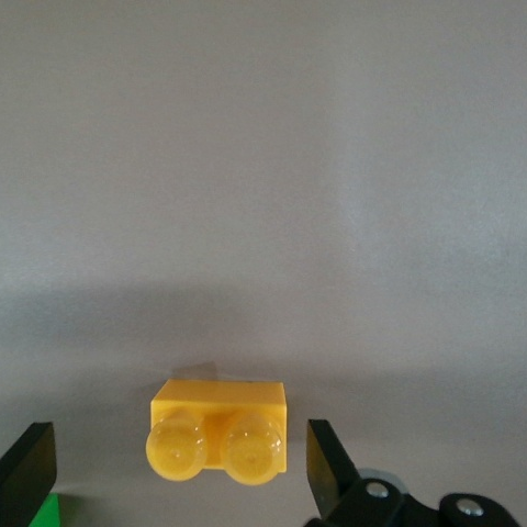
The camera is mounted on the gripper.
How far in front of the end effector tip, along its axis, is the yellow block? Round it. 1 in
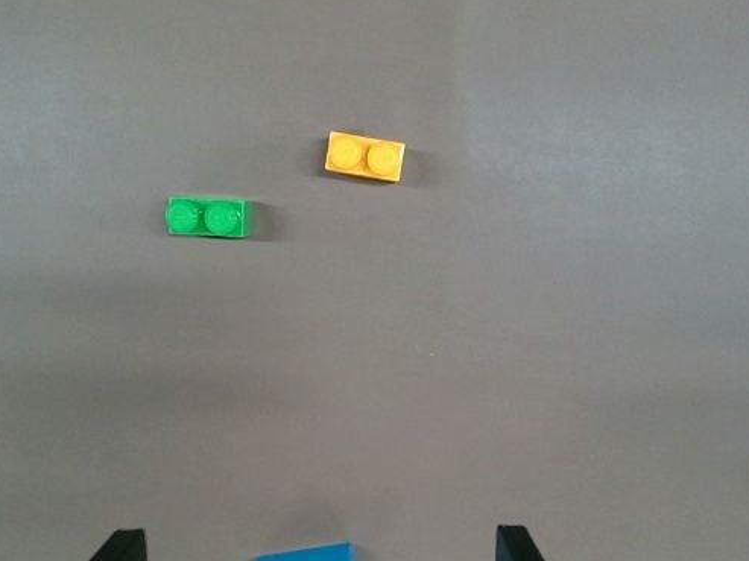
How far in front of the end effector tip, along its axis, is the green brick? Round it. 13 in
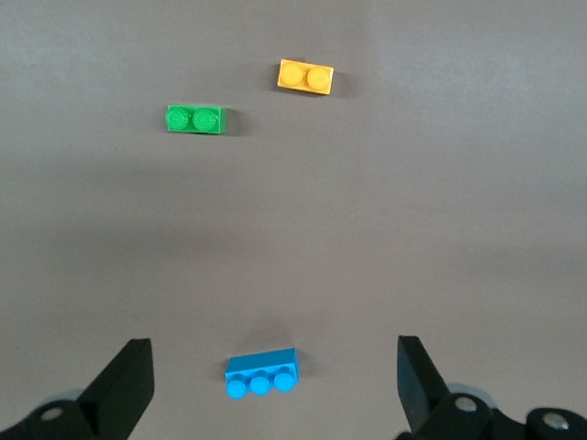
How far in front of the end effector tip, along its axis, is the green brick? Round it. 13 in
